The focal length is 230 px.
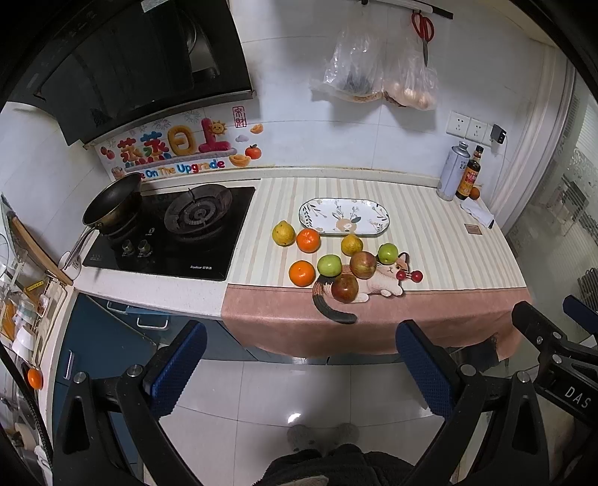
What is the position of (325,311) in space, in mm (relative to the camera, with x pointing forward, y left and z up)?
(518, -58, -134)

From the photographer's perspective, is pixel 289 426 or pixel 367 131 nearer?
pixel 367 131

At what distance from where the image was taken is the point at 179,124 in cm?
66.4

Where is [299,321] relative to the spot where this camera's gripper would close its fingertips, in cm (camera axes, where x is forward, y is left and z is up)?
(38.0, 0.2, -12.0)

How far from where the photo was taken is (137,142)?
70.0 centimetres

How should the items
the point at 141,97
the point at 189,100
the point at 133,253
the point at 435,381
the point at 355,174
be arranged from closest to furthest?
the point at 435,381 → the point at 141,97 → the point at 189,100 → the point at 133,253 → the point at 355,174

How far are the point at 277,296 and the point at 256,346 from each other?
20.1 cm

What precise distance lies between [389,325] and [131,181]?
106.4 centimetres

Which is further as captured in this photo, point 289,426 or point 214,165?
point 289,426

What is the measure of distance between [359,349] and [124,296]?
0.727 meters

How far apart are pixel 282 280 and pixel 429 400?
0.518m

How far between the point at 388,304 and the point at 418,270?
0.147m

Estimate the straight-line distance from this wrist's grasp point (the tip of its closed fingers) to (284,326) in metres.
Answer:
0.414

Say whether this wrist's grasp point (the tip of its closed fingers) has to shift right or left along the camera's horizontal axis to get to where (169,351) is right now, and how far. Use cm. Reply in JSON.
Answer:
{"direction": "left", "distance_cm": 5.5}

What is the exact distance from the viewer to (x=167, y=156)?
30.52 inches

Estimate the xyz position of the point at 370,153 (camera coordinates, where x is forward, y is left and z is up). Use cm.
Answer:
(75.1, -25.6, 36.6)

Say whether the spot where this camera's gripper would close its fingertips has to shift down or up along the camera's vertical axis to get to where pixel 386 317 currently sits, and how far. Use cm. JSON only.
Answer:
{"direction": "down", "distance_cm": 11.4}

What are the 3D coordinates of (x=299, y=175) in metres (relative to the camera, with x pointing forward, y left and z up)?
(0.842, 0.006, 0.301)

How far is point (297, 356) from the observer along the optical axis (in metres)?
0.654

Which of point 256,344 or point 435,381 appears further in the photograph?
point 256,344

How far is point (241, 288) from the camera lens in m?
0.564

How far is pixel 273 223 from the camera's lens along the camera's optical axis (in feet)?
2.297

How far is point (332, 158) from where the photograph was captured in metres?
0.786

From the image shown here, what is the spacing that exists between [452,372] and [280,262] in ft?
1.832

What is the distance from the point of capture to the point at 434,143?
2.192 ft

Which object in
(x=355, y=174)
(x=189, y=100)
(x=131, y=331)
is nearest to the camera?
(x=189, y=100)

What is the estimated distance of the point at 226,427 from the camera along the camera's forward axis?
2.981ft
